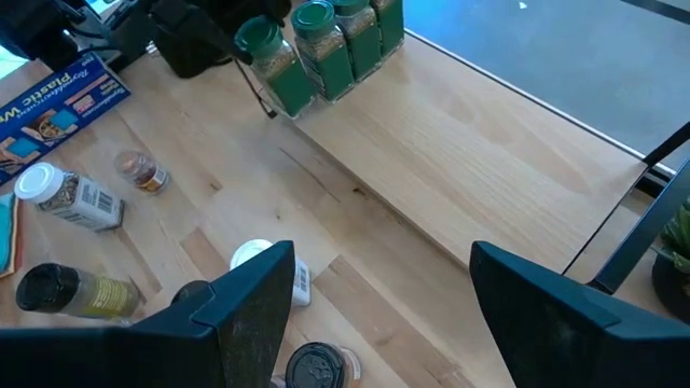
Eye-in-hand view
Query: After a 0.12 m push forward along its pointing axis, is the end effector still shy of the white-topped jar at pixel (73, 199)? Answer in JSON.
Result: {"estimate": true}
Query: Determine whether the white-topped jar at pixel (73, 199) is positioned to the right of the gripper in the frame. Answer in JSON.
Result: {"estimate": false}
